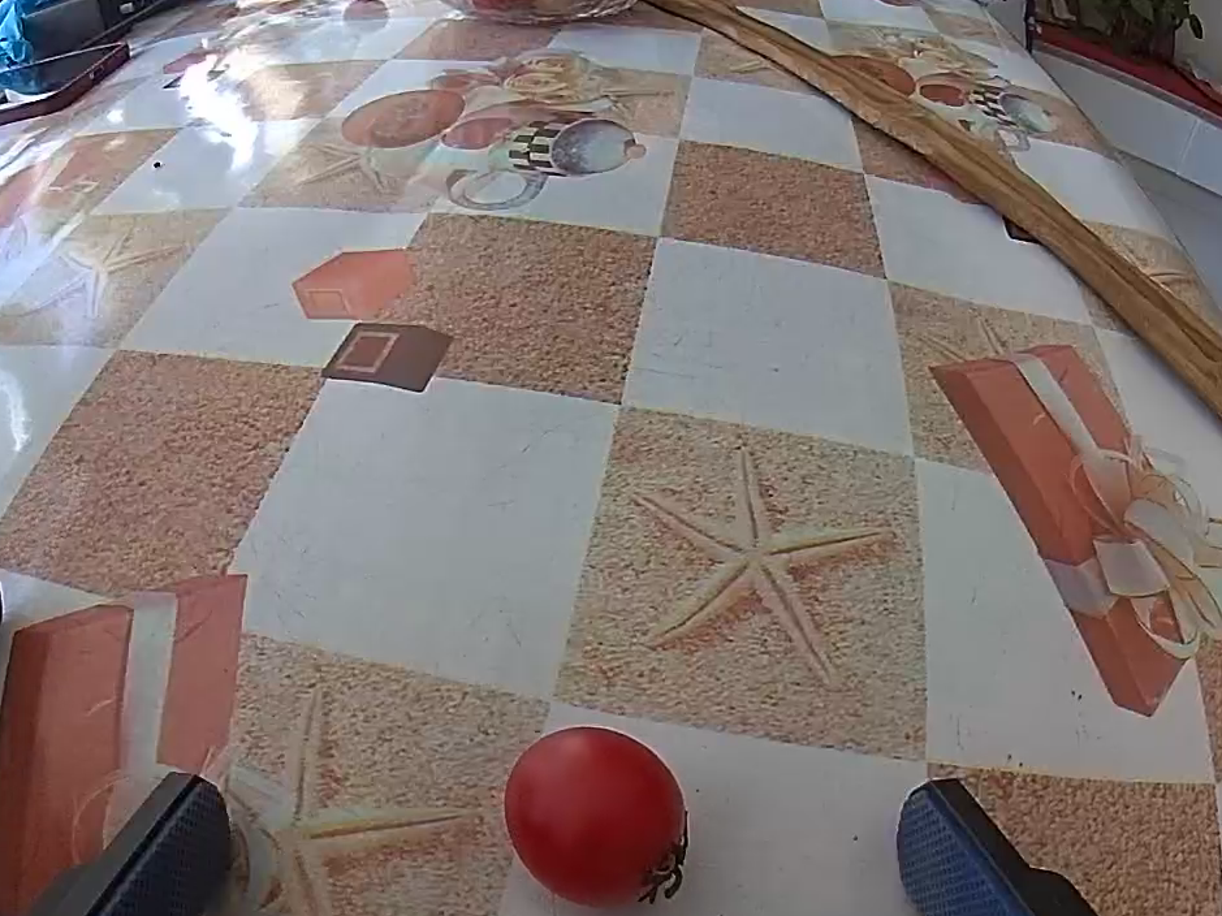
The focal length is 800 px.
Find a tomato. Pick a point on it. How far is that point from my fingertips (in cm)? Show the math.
Where the fingertips would meet: pixel (565, 774), depth ≈ 12.9 cm
Tomato: pixel (597, 816), depth ≈ 9.6 cm
Forward = object depth - fingertip depth = 9.6 - 12.9 = -3.3 cm
Right of the fingertips ≈ 0.4 cm
Down from the fingertips ≈ -0.4 cm
Straight-line distance = √(forward² + right² + down²) = √((-3.3)² + 0.4² + (-0.4)²) = 3.3 cm
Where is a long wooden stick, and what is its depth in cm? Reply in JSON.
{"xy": [1204, 358], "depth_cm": 15.8}
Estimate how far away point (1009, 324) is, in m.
0.181
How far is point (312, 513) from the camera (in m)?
0.146
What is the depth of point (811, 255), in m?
0.195
